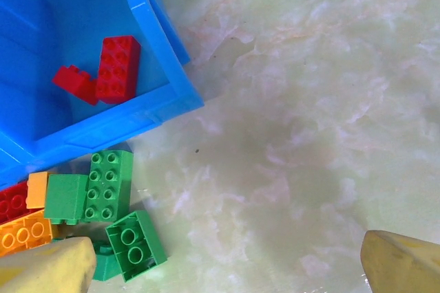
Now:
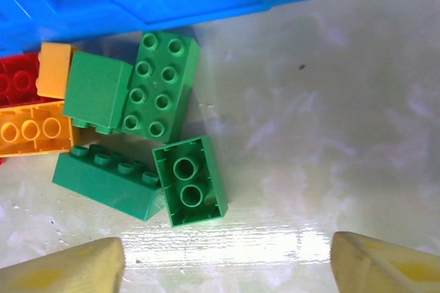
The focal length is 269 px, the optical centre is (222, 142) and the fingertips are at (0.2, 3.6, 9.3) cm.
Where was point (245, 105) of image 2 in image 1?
[167, 184]
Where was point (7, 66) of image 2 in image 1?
[7, 194]
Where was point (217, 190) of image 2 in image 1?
[152, 246]
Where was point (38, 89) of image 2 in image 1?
[27, 204]
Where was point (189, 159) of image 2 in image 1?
[130, 229]
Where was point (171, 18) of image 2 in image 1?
[107, 142]
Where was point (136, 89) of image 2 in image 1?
[91, 190]
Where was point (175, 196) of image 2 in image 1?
[126, 258]
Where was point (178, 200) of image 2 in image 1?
[128, 261]
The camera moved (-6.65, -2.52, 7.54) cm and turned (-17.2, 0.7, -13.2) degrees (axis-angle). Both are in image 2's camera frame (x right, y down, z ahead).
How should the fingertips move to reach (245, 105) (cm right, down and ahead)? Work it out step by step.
Same point in image 1: (167, 184)
Lens distortion: small
Without the rotation = (167, 184) rotated by (17.2, -0.7, 13.2) degrees = (164, 89)
Disparity in x = 164 - 245 = -81 px
Pixels from centre = 164 - 222 = -58 px
Depth = (focal length · move right - pixels from centre · move ahead) / disparity = (269 · (-6.65) - (-58) · 7.54) / (-81) = (-1788.85 - (-437.32)) / (-81) = -1351.53 / (-81) = 16.7 cm
Right of the camera = (x - centre x) · depth / focal length = (245 - 222) · 16.7 / 269 = 1.4 cm
Down from the camera = (y - centre y) · depth / focal length = (105 - 142) · 16.7 / 269 = -2.3 cm
Offset = (right, down, depth) - fingertips = (1.4, -2.3, 16.7) - (0.2, 3.6, 9.3) = (1.2, -5.9, 7.4) cm
Between the fingers? no
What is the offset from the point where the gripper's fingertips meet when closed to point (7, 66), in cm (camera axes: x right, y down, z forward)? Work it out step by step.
Same point in image 1: (7, 194)
Lens distortion: small
Without the rotation = (7, 194) rotated by (17.2, -0.7, 13.2) degrees = (1, 61)
Disparity in x = 1 - 7 = -6 px, too small to triangulate
Depth by eye ≈ 17.5 cm
Right of the camera ≈ -14.2 cm
Down from the camera ≈ -5.1 cm
Offset = (right, down, depth) - fingertips = (-14.2, -5.1, 17.5) - (0.2, 3.6, 9.3) = (-14.4, -8.7, 8.2) cm
Between the fingers? no
